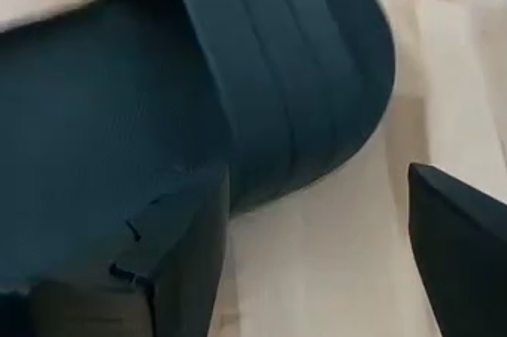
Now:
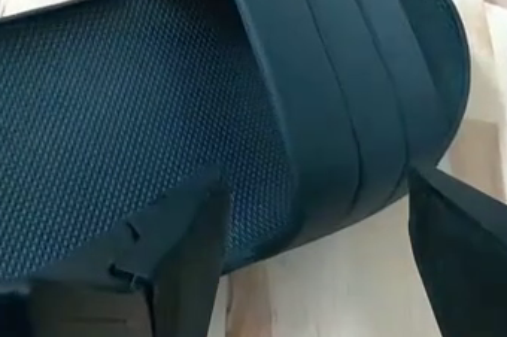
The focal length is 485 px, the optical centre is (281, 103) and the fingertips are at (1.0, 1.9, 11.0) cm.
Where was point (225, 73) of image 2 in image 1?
[186, 74]
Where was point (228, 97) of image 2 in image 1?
[190, 94]
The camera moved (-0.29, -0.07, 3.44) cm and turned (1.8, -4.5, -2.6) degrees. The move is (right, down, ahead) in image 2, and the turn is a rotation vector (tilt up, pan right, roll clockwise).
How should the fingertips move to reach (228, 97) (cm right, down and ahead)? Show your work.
Same point in image 1: (190, 94)
Lens distortion: small
With the camera's turn undone = (190, 94) rotated by (-1.8, 4.5, 2.6) degrees = (229, 106)
Disparity in y = 106 - 97 = 9 px, too small to triangulate
Estimated depth ~ 15.8 cm
Right of the camera = (x - centre x) * depth / focal length = (228 - 281) * 15.8 / 485 = -1.7 cm
Down from the camera = (y - centre y) * depth / focal length = (97 - 103) * 15.8 / 485 = -0.2 cm
From the fingertips = (right, down, depth) - fingertips = (-1.7, -0.2, 15.8) - (1.0, 1.9, 11.0) = (-2.7, -2.1, 4.8) cm
Between the fingers? no
